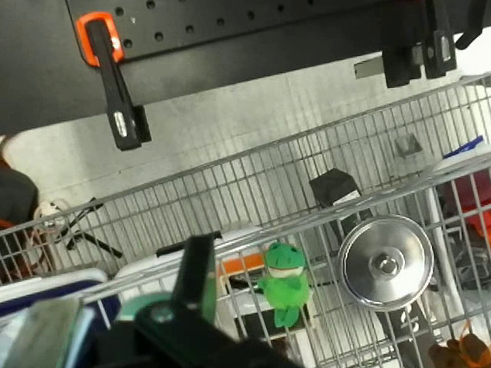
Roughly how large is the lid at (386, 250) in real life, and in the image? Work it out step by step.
Actual size ≈ 9.4 cm
Opposite edges: (386, 216), (386, 310)
Size in pixels = 310 - 216 = 94 px
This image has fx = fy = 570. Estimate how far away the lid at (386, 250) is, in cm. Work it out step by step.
Distance = focal length * actual size / size in pixels = 570 * 9.4 / 94 = 57.0 cm
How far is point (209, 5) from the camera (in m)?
0.476
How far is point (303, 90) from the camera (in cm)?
126.8
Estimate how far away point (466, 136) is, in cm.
126.9
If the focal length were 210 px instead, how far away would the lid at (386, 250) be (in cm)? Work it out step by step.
Distance = focal length * actual size / size in pixels = 210 * 9.4 / 94 = 21.0 cm
